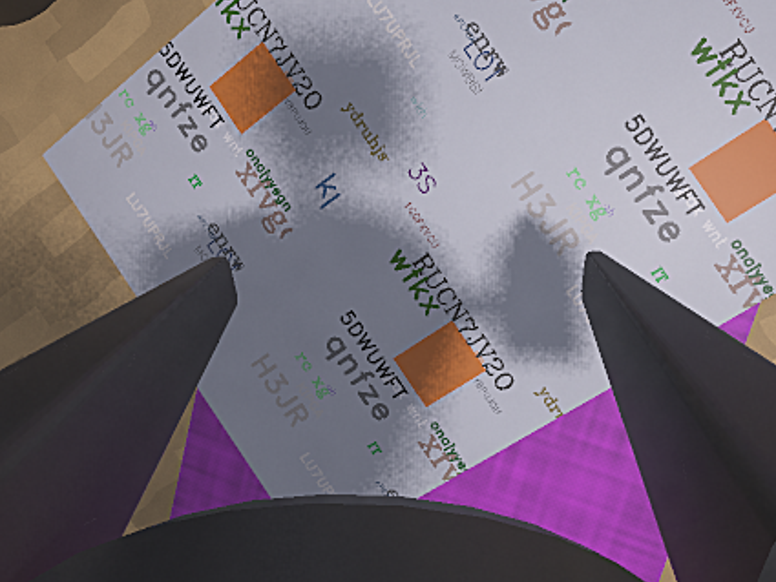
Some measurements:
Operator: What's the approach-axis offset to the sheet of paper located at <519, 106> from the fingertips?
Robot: 7.4 cm
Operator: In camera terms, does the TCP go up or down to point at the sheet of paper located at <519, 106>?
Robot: Up
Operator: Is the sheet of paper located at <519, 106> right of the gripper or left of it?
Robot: Right
